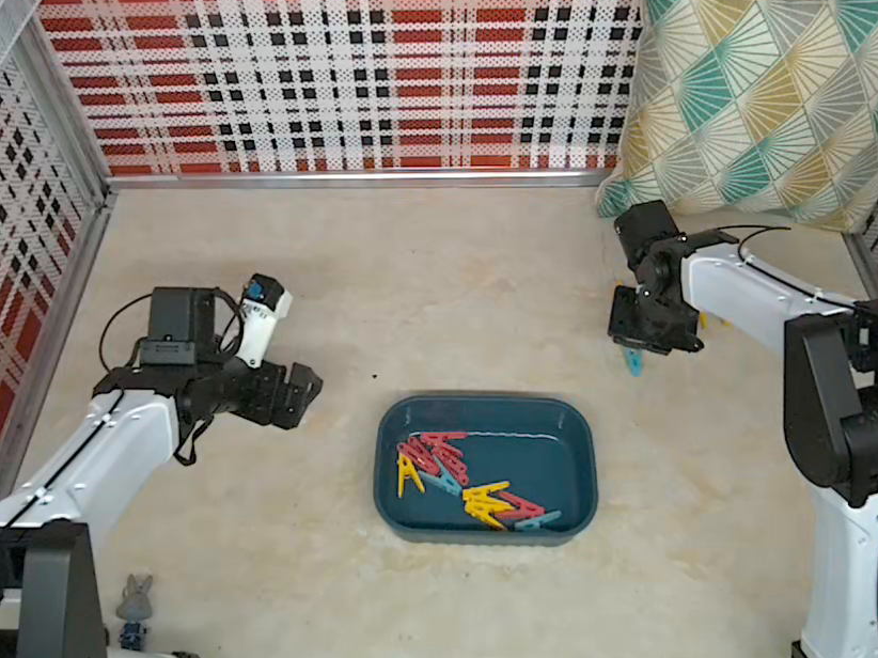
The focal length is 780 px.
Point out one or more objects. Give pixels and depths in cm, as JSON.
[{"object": "yellow clothespin in tray", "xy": [482, 502], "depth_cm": 89.7}, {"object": "patterned green yellow pillow", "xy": [764, 97], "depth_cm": 96.4}, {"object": "pink clothespin in tray", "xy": [432, 451], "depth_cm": 93.4}, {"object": "grey rabbit figurine", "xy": [135, 606], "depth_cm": 81.4}]
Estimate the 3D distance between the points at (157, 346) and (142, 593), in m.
0.312
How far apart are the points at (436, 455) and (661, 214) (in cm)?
38.3
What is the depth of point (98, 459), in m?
0.533
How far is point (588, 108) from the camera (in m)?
1.211
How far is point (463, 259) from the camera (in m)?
1.142
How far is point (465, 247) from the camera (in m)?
1.154
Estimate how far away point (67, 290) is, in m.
1.166
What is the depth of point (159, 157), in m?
1.274
